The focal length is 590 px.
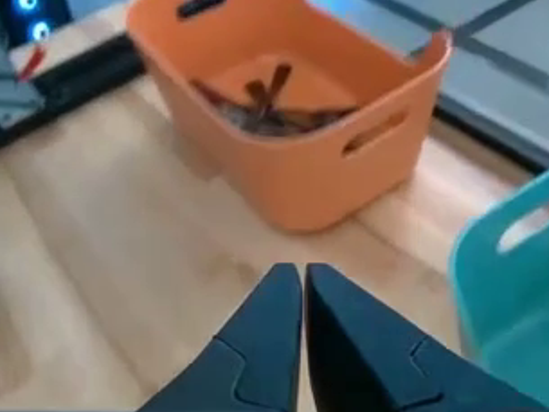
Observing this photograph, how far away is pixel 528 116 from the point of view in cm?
177.8

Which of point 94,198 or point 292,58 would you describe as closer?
point 94,198

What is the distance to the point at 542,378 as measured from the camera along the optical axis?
14.75 inches

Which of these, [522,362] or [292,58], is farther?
[292,58]

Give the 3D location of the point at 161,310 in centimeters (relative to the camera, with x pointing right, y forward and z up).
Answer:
(-8.7, 45.0, -8.0)

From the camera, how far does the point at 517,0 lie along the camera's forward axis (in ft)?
7.28

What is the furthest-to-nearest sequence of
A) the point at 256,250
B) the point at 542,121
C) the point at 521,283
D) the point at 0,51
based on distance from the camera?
the point at 542,121 → the point at 0,51 → the point at 256,250 → the point at 521,283

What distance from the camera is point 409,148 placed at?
466mm

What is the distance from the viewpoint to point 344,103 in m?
0.58

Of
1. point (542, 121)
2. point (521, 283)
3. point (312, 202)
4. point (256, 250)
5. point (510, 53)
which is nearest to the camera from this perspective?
point (521, 283)

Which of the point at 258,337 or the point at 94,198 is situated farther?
the point at 94,198

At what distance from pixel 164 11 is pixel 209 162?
6.15 inches

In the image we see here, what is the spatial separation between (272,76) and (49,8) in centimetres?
164.0

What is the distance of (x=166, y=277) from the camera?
47.1cm

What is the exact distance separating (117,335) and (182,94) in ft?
0.63

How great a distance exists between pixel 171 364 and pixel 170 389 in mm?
372

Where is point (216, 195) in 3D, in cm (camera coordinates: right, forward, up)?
(-5.2, 52.5, 1.0)

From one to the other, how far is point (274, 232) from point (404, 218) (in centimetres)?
10.6

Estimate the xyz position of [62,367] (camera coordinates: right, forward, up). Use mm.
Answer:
(-156, 427, -118)

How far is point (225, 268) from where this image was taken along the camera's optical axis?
469 mm

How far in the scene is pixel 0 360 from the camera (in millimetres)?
439

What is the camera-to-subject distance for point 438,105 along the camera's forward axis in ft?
1.79

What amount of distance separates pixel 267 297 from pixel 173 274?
39.5 centimetres
